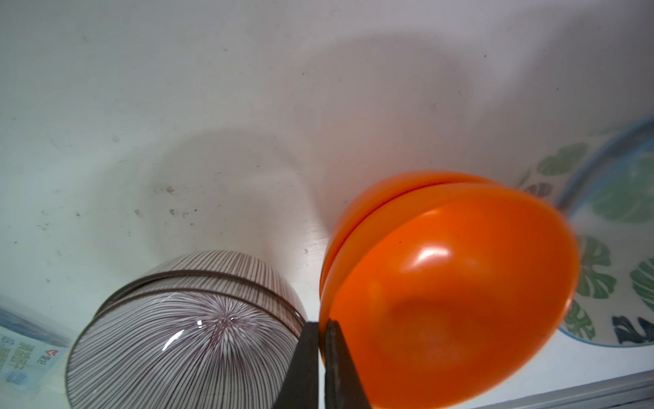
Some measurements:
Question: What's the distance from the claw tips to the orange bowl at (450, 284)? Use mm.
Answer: about 83 mm

